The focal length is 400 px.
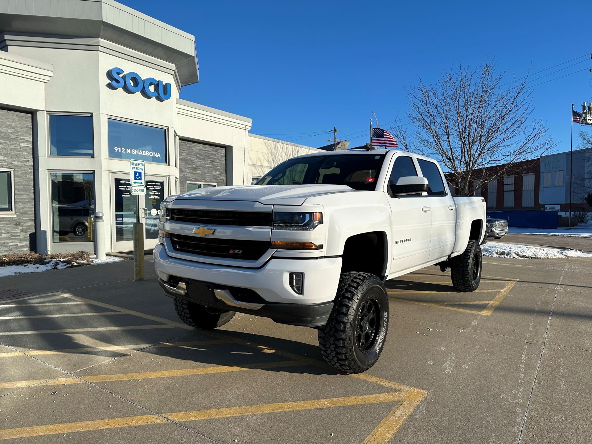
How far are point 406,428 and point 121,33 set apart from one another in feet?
38.8

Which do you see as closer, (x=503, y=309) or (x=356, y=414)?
(x=356, y=414)

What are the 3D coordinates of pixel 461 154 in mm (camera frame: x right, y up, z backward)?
(5378, 2186, -12828)

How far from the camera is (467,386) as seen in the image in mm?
3203

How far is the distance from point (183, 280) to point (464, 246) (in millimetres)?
4379

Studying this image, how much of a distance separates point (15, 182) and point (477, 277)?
35.9 ft

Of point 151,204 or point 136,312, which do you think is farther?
point 151,204

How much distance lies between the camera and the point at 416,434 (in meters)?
2.54

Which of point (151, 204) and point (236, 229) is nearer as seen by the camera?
point (236, 229)

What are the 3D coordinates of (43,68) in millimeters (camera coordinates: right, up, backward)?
(-6447, 3914, -10086)

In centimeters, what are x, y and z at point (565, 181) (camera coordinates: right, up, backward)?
(3060, 457, -4491)

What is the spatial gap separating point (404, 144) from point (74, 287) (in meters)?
11.4

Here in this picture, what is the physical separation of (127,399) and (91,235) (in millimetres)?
9124

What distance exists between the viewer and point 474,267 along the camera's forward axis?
21.6 ft

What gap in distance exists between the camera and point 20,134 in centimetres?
1014

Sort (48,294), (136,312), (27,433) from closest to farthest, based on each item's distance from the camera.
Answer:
(27,433)
(136,312)
(48,294)

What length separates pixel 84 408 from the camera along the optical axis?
113 inches

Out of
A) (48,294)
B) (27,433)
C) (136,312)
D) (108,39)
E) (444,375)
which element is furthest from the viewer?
(108,39)

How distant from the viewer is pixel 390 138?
10.9m

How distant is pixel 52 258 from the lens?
957 cm

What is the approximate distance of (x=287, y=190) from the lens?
339 cm

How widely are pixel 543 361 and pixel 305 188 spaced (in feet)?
9.01

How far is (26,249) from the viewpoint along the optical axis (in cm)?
1034
